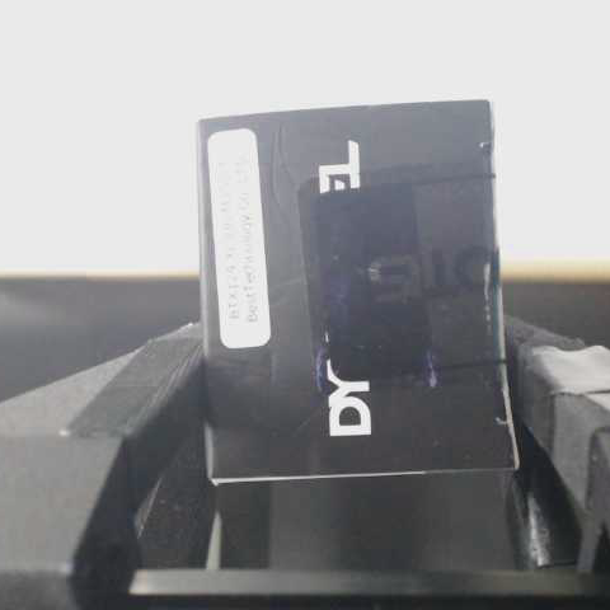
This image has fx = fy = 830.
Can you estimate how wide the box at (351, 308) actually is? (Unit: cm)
4.4cm
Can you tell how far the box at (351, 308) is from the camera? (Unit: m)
0.121m
